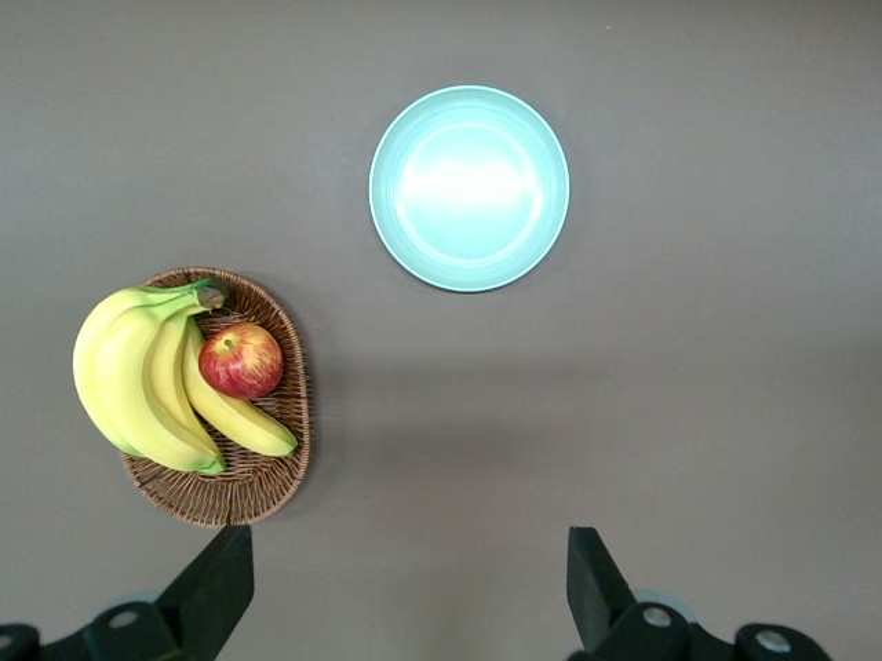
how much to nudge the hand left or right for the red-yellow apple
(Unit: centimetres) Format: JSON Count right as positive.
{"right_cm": -18.3}
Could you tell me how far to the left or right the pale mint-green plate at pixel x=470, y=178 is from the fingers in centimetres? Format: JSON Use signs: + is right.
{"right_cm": 3.5}
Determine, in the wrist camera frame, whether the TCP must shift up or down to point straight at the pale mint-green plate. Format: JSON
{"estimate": "up"}
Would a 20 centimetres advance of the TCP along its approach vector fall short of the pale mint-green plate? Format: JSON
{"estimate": true}
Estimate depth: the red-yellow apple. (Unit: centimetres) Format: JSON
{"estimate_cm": 50.2}
